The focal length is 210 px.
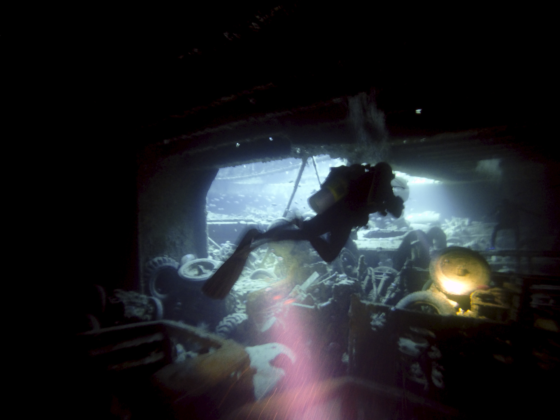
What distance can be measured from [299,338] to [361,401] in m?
1.83

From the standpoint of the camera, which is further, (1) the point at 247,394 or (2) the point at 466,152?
(2) the point at 466,152

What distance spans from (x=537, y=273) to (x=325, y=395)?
8.43 metres

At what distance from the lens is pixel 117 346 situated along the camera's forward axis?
252 cm

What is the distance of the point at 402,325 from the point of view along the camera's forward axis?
2627 mm

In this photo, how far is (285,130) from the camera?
3.78 m

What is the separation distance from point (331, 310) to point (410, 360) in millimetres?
1645

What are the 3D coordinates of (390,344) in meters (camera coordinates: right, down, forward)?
(1.45, 1.77, 2.72)

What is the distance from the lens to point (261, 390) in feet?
9.16

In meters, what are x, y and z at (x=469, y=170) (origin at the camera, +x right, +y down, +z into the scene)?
(7.30, -1.53, 7.95)

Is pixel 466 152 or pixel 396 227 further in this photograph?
pixel 396 227

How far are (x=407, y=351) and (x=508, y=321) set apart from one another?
4.48ft

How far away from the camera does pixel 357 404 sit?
8.57 feet

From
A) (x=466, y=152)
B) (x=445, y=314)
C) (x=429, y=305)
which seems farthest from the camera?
(x=466, y=152)

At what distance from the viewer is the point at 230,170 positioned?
104ft

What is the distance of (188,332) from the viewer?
2.74 m

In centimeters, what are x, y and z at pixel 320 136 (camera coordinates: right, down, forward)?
(78, -142, 397)

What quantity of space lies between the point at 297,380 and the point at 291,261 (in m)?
3.50

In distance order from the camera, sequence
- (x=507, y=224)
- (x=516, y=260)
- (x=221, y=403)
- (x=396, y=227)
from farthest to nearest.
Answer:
(x=396, y=227) > (x=507, y=224) > (x=516, y=260) > (x=221, y=403)

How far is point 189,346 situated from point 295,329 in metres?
2.13

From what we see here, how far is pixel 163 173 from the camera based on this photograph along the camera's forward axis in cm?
540

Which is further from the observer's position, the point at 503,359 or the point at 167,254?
the point at 167,254

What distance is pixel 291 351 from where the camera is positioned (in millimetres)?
3762
